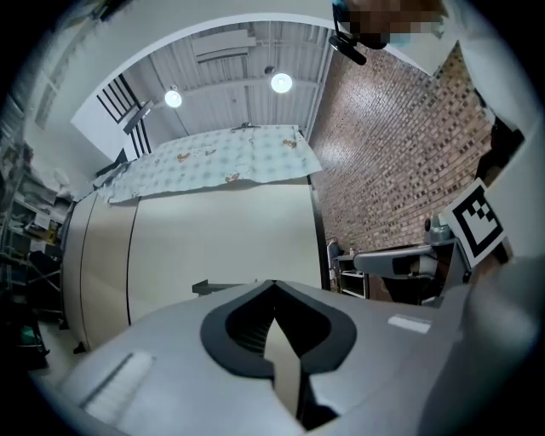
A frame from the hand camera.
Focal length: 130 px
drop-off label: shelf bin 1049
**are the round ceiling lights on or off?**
switched on

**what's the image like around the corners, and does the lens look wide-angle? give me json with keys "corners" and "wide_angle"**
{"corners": "dark", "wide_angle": true}

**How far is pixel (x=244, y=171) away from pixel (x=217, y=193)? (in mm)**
The real-world distance between pixel (x=244, y=171) and pixel (x=217, y=193) is approximately 147 millimetres.

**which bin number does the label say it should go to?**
bin 1049

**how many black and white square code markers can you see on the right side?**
there's one black and white marker.

